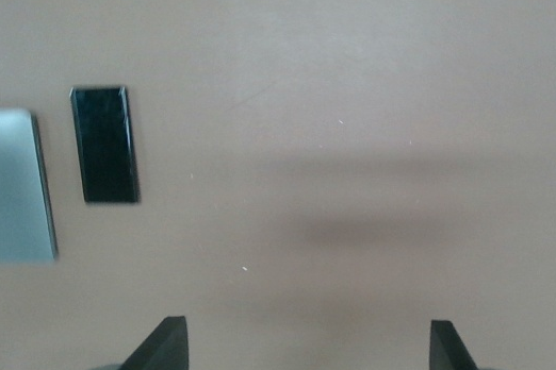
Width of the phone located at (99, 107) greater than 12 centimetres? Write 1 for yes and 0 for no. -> 0
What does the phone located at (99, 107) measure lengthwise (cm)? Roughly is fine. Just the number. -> 16
